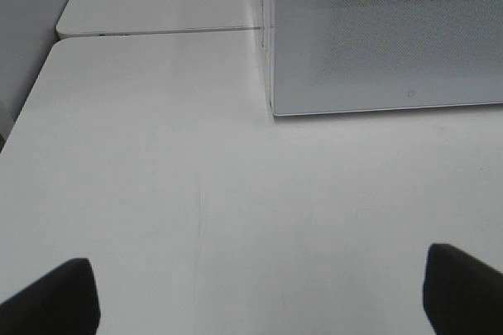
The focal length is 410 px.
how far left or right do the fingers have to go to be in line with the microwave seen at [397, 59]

right: 16.5 cm

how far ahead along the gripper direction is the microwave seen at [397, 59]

40.2 cm

